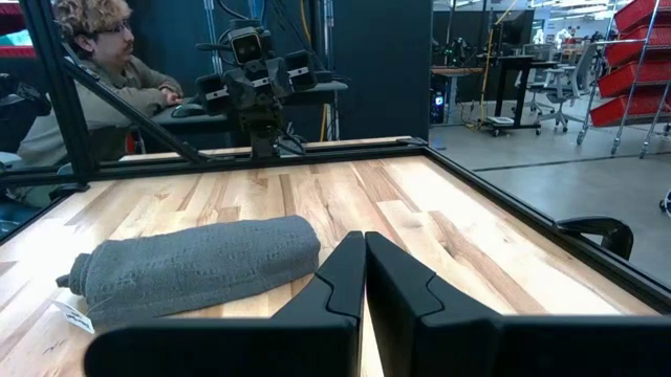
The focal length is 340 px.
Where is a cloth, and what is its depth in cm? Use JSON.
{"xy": [199, 267], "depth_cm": 34.2}
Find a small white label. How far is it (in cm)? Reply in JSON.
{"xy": [76, 317], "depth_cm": 32.0}
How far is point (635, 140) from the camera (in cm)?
417.2
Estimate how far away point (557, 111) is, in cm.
483.6
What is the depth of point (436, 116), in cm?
502.7
